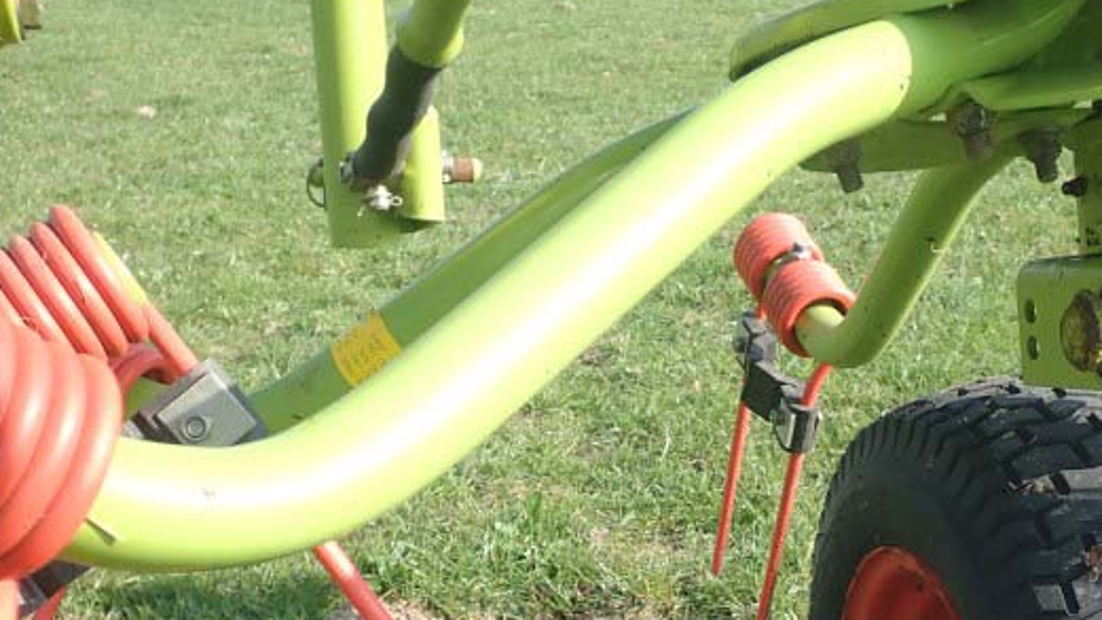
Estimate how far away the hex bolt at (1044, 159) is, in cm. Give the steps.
Edges: (1042, 128), (1042, 184)
Actual span ≈ 3.1 cm
Apparent span = 184 - 128 = 56 px
Focal length ≈ 1860 px
Distance = focal length · actual span / apparent span = 1860 · 3.1 / 56 = 103.0 cm
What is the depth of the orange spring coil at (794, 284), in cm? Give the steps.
Edges: (733, 248), (808, 352)
Actual span ≈ 10.1 cm
Apparent span = √((808 - 733)² + (352 - 248)²) = 128 px
Distance = focal length · actual span / apparent span = 1860 · 10.1 / 128 = 146.8 cm
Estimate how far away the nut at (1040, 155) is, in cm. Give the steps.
Edges: (1043, 128), (1043, 184)
Actual span ≈ 3.1 cm
Apparent span = 184 - 128 = 56 px
Distance = focal length · actual span / apparent span = 1860 · 3.1 / 56 = 103.0 cm
